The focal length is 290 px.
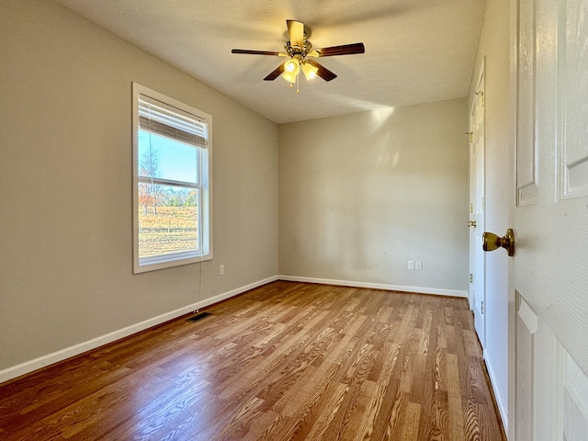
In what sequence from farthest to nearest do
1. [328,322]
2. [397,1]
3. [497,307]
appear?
[328,322], [397,1], [497,307]

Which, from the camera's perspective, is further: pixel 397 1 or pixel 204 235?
pixel 204 235

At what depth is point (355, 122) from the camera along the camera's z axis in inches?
167

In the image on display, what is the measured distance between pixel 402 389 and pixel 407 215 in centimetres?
264

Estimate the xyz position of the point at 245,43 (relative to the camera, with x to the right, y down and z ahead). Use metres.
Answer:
(-0.42, -1.55, 2.54)

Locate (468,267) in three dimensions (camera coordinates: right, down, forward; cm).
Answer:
(219, 60, 365)

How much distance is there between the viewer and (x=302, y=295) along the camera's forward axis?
3.87 m

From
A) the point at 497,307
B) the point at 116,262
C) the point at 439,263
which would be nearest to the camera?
the point at 497,307

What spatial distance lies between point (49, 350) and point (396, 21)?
11.5ft

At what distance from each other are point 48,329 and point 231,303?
178cm

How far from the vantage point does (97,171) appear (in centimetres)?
230

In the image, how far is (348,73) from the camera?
304 cm

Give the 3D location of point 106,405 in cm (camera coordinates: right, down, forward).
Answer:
(-104, 102, 160)

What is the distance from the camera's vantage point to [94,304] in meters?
2.28

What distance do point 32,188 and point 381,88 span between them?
134 inches

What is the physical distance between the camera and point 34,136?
194 cm

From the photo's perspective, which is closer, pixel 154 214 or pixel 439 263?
pixel 154 214

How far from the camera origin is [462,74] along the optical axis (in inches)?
120

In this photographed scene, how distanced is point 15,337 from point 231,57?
274cm

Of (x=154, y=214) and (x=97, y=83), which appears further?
(x=154, y=214)

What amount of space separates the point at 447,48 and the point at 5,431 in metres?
3.95

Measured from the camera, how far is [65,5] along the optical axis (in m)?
2.08

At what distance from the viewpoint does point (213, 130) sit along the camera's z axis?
3.45m
